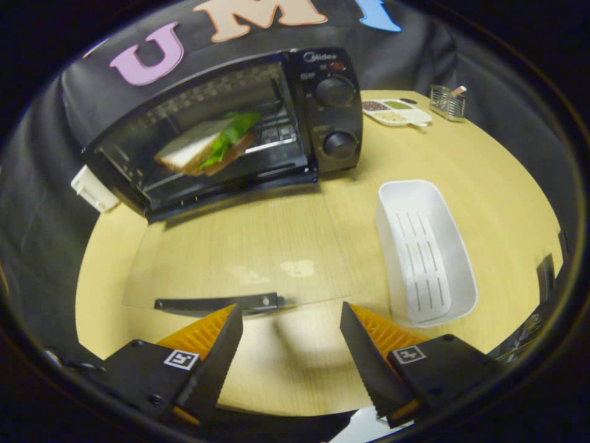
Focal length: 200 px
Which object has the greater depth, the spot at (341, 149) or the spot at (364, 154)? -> spot at (364, 154)
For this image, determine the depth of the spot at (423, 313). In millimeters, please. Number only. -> 141
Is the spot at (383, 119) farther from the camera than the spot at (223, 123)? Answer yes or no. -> yes
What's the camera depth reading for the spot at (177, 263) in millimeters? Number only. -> 227
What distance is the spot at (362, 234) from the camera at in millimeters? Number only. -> 210
